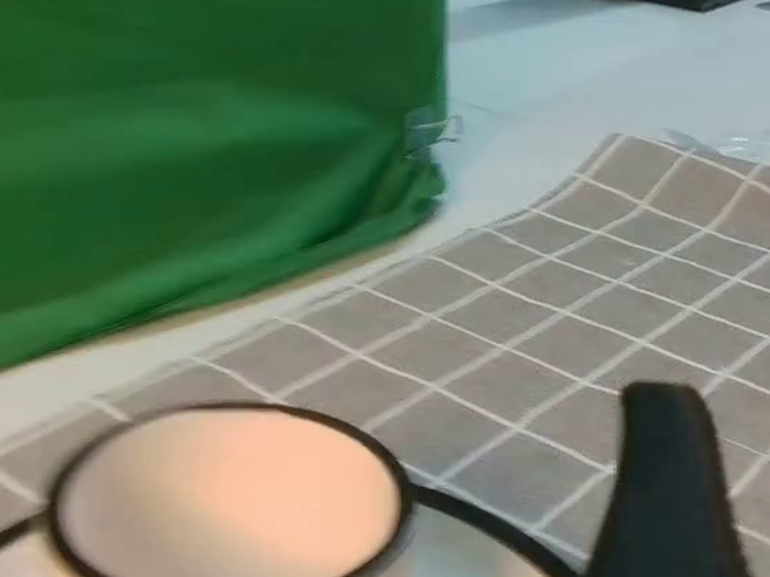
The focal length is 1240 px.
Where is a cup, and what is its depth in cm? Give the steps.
Position in the image: (226, 518)
Edges: (43, 521), (411, 521)
Size in pixels = 411 - 43 = 368 px
Actual size ~ 7.4 cm
Distance = focal length * actual size / size in pixels = 1240 * 7.4 / 368 = 24.9 cm
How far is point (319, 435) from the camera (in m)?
0.29
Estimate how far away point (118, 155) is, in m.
0.49
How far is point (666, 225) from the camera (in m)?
0.67
